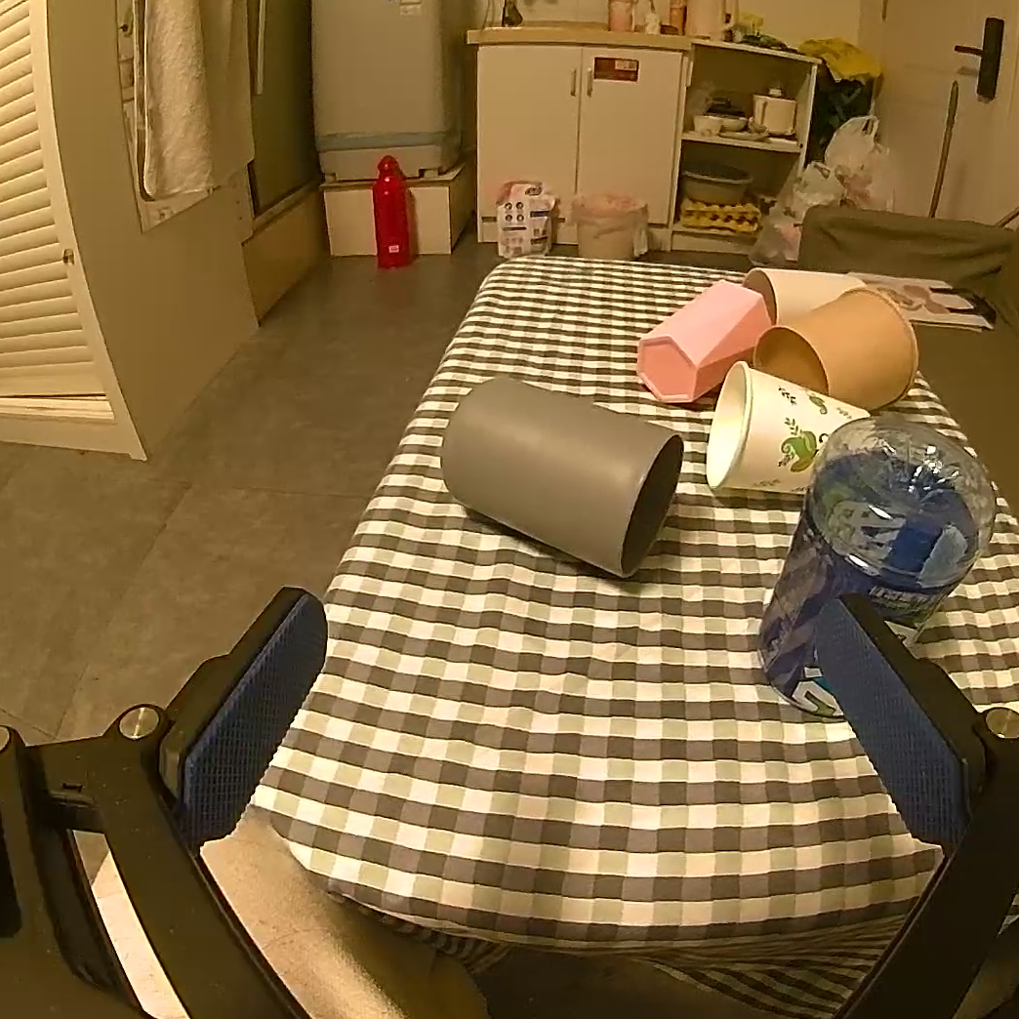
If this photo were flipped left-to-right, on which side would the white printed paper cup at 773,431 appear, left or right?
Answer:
Left.
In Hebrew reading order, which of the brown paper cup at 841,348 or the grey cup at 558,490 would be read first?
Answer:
The brown paper cup.
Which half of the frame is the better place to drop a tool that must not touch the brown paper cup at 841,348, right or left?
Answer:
Left.
